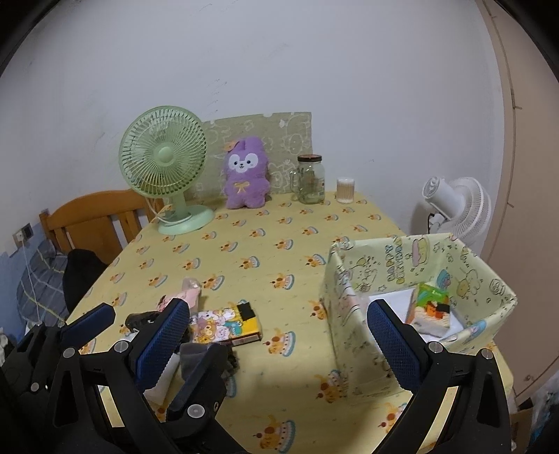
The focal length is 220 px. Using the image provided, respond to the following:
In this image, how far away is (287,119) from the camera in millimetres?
608

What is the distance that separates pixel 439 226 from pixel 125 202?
3.892 ft

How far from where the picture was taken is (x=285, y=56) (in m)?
0.497

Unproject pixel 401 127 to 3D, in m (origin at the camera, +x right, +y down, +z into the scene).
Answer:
(0.445, -0.403, 0.605)

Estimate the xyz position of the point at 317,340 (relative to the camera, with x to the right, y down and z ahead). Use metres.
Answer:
(0.047, 0.120, 0.235)

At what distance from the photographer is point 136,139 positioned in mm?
350

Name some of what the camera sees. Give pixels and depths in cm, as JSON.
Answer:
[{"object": "patterned box", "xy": [335, 297], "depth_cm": 20.1}, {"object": "green tissue pack", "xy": [432, 309], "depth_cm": 20.5}]

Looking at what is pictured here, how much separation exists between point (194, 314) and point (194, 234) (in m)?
0.284

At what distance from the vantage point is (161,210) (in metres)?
0.702

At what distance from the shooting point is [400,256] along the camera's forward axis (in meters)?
0.242

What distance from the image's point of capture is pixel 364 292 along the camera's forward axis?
10.32 inches

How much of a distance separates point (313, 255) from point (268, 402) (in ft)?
0.889

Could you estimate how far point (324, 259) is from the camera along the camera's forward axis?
0.381 metres

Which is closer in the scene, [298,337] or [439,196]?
[298,337]

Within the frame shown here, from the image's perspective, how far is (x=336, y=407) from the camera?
0.157 meters

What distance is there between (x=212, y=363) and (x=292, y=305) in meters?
0.210

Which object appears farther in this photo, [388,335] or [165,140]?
[165,140]

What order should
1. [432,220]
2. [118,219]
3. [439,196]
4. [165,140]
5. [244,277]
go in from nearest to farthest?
[244,277] < [165,140] < [439,196] < [432,220] < [118,219]
